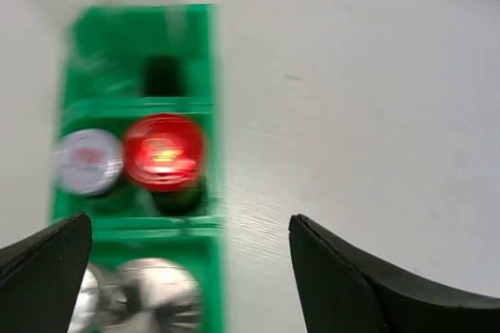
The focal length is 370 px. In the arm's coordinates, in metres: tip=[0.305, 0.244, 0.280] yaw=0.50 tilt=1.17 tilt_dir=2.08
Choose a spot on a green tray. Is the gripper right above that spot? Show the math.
Green tray: at (131, 229)
Spot straight below the gripper: (201, 264)
Gap right in the image ≈ -0.064 m
Gap up in the image ≈ 0.026 m
Image right, in the arm's axes = (cos(yaw), sin(yaw)) = (cos(0.50), sin(0.50)) = (0.878, 0.479)
Image up, in the arm's axes = (-sin(yaw), cos(yaw)) = (-0.479, 0.878)
Move = gap right * image right + gap up * image up = -0.064 * (0.878, 0.479) + 0.026 * (-0.479, 0.878) = (-0.069, -0.008) m
Target = tip + move = (0.305, 0.244) + (-0.069, -0.008) = (0.236, 0.236) m
Distance to move = sqrt((-0.069)^2 + (-0.008)^2) = 0.069 m
Lined up (within 0.02 m)? 0.069 >= 0.02, so no
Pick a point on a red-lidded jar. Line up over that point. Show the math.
Red-lidded jar: at (164, 143)
Spot straight below the gripper: (201, 264)
Gap right in the image ≈ -0.025 m
Gap up in the image ≈ 0.077 m
Image right, in the arm's axes = (cos(yaw), sin(yaw)) = (cos(0.50), sin(0.50)) = (0.878, 0.479)
Image up, in the arm's axes = (-sin(yaw), cos(yaw)) = (-0.479, 0.878)
Move = gap right * image right + gap up * image up = -0.025 * (0.878, 0.479) + 0.077 * (-0.479, 0.878) = (-0.059, 0.056) m
Target = tip + move = (0.305, 0.244) + (-0.059, 0.056) = (0.246, 0.300) m
Distance to move = sqrt((-0.059)^2 + 0.056^2) = 0.081 m
Already lined up (within 0.02 m)? 0.081 >= 0.02, so no
